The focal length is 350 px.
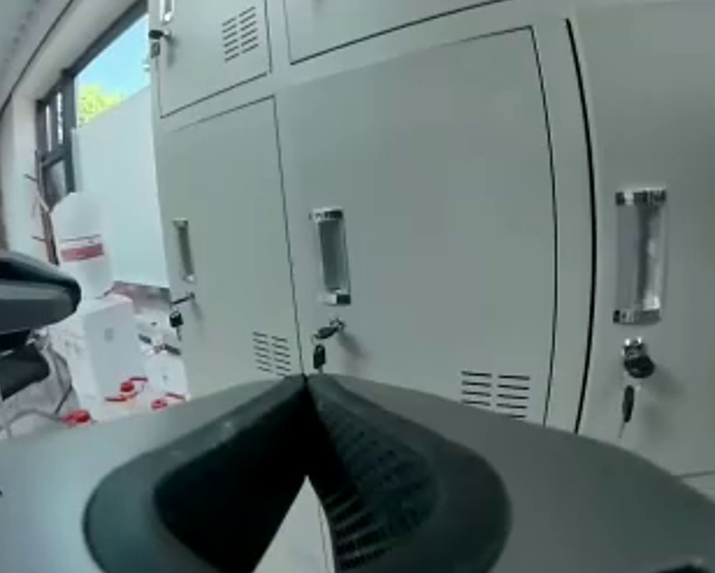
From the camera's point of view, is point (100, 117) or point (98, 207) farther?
point (100, 117)

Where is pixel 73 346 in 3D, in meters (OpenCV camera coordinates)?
(-1.297, 0.352, 1.357)

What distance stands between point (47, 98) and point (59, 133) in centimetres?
57.5

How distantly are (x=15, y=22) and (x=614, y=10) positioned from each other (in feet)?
11.473

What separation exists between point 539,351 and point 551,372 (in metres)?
0.026

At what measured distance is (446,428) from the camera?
0.298ft

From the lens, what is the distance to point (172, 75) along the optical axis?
1.500 feet

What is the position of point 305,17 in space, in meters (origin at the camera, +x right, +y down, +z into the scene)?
(-0.055, -0.315, 0.330)

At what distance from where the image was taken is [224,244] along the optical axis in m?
0.497

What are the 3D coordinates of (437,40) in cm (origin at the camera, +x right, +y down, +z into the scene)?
(8.5, -23.1, 28.3)

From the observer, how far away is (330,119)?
14.11 inches

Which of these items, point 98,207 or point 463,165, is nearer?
point 463,165

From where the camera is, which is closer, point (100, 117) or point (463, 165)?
point (463, 165)

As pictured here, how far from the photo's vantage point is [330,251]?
0.404 m

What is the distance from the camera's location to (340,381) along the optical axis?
0.114 metres

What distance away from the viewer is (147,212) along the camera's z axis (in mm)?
1871

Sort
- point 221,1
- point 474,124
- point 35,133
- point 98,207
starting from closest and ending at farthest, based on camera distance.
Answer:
point 474,124 < point 221,1 < point 98,207 < point 35,133

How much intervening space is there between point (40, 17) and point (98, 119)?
3.033ft

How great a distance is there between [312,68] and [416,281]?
10.63 inches

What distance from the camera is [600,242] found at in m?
0.278

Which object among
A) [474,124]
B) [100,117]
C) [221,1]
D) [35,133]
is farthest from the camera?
[35,133]

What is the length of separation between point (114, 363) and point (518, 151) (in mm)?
1762

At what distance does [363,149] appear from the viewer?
0.353m
